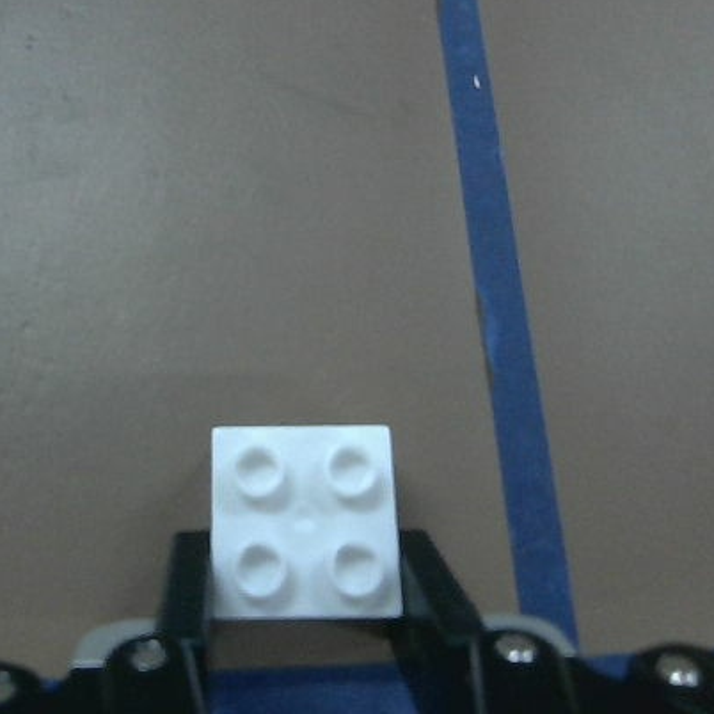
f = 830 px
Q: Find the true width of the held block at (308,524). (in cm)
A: I'd estimate 3.2 centimetres.
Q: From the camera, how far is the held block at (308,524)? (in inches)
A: About 5.6 inches.
